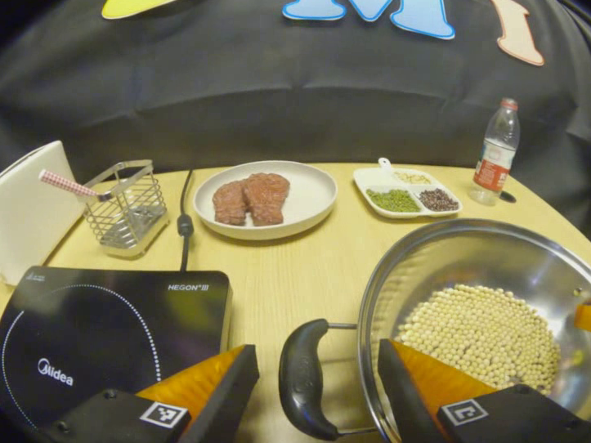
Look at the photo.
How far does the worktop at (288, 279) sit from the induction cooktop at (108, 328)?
Straight line: 19.4 cm.
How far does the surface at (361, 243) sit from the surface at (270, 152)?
Straight line: 31.5 cm.
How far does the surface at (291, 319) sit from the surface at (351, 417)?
Straight line: 12.1 cm.
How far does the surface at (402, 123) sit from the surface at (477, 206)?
Straight line: 25.3 cm.
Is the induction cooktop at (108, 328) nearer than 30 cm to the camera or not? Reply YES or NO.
YES.
